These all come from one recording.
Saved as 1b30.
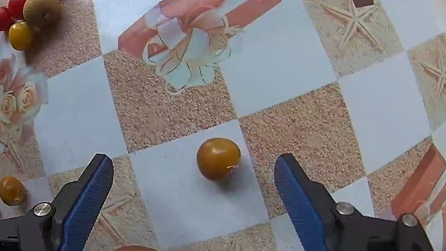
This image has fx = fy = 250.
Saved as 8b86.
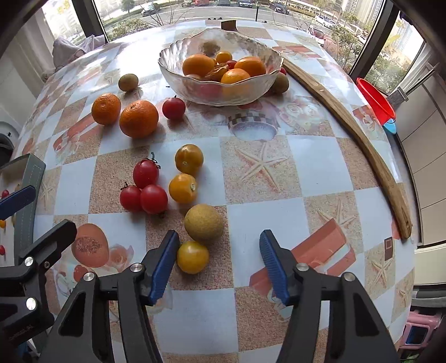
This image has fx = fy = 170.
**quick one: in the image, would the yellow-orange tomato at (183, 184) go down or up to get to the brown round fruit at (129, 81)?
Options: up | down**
up

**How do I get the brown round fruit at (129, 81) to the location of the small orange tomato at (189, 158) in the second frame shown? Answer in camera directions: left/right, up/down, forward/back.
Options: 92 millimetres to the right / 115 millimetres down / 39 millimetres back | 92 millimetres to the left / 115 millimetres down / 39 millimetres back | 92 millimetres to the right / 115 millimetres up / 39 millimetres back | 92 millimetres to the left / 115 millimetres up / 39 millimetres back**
92 millimetres to the right / 115 millimetres down / 39 millimetres back

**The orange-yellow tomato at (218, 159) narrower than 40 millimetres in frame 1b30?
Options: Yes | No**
Yes

